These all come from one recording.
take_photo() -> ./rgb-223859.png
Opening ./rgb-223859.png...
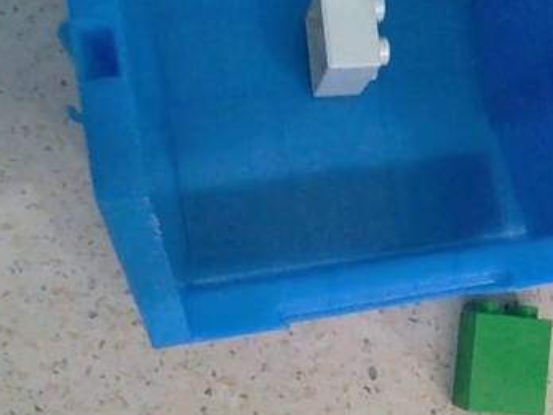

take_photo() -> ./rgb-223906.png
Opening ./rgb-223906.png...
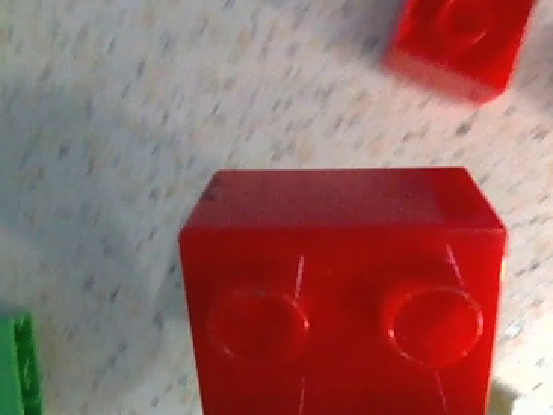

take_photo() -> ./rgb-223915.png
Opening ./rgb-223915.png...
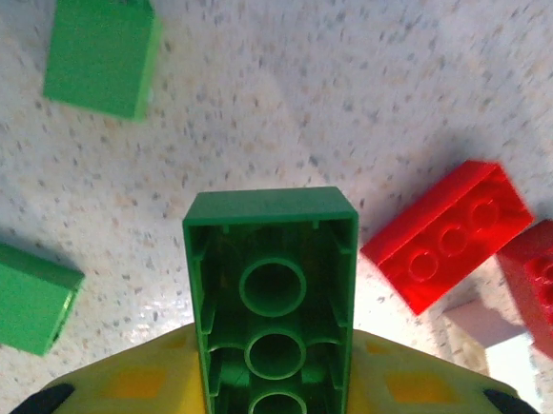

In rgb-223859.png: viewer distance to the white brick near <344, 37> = 22.1 centimetres
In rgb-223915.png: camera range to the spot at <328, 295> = 8.2 centimetres
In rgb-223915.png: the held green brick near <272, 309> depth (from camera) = 7.5 centimetres
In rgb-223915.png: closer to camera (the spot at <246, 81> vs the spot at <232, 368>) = the spot at <232, 368>
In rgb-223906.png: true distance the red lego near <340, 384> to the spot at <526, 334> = 13.2 centimetres
